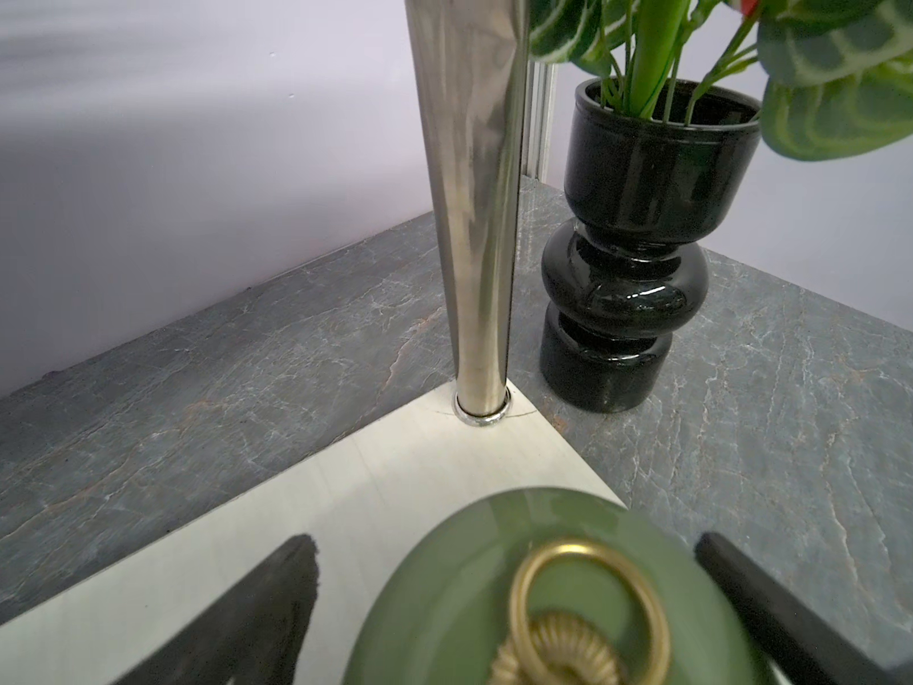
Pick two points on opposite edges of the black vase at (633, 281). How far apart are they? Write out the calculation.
True size ≈ 17.4 cm
Edge pixels: (607, 412), (665, 123)
Size in pixels = √((665 - 607)² + (412 - 123)²) = 295 px
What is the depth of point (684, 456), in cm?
25.7
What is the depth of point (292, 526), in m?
0.155
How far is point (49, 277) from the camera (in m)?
0.289
